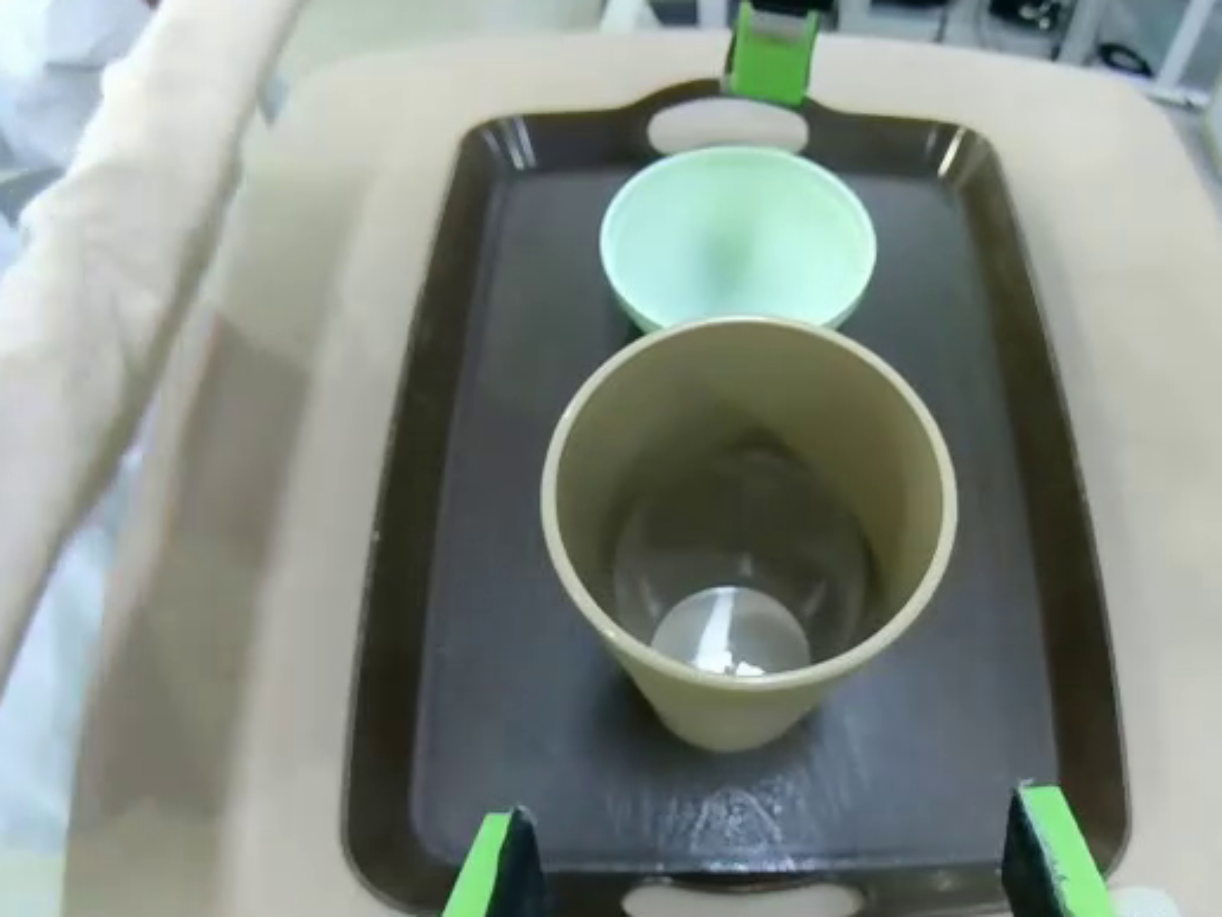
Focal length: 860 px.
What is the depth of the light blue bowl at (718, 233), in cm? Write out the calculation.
True size ≈ 11.7 cm
Edge pixels: (600, 241), (872, 234)
Size in the image = √((872 − 600)² + (241 − 234)²) = 272 px
Depth = focal length × true size / size in the image = 860 × 11.7 / 272 = 37.0 cm
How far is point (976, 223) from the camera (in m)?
0.42
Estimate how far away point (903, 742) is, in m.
0.32
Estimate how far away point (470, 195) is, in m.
0.43
